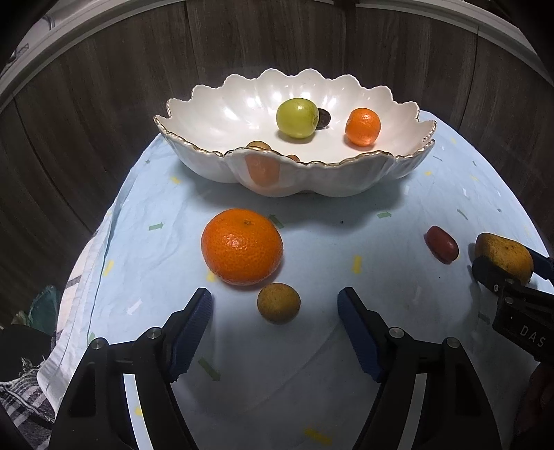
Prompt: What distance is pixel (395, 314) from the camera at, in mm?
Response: 110 millimetres

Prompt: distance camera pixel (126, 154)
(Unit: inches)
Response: 14.1 inches

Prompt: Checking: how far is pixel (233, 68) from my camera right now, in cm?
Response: 35.9 centimetres

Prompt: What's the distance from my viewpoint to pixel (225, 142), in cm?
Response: 22.6 centimetres

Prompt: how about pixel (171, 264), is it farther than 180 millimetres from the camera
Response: no

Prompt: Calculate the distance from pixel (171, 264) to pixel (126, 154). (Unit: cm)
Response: 38.6 centimetres

